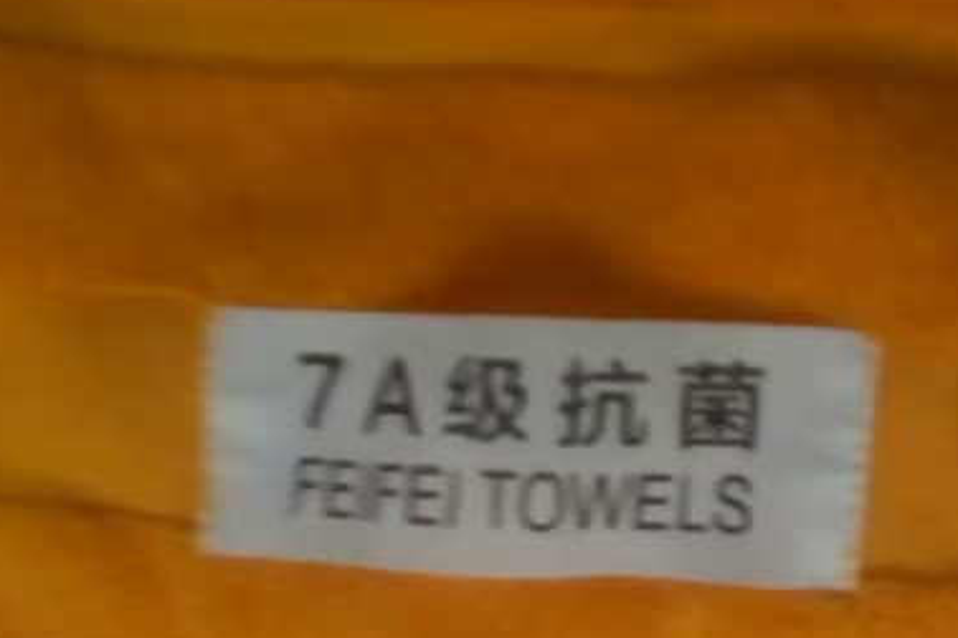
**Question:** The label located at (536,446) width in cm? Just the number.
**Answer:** 3.0

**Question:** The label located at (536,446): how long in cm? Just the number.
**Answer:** 8.0

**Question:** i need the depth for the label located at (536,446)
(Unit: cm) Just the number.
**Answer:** 17.6

